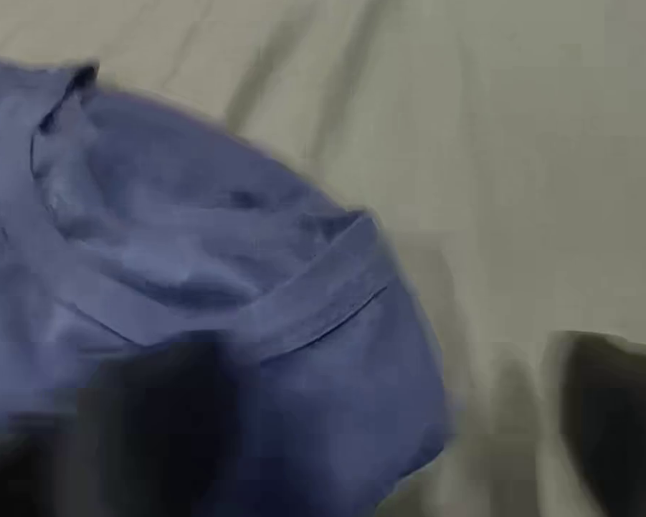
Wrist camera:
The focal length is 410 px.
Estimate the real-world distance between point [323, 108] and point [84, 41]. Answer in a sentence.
The distance is about 7.1 in.
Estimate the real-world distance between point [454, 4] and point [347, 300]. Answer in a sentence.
The distance is about 7.2 in.
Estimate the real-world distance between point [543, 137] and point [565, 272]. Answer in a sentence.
The distance is about 2.6 in.
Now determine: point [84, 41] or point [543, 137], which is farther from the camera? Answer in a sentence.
It's point [84, 41].
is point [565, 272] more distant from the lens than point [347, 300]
No.
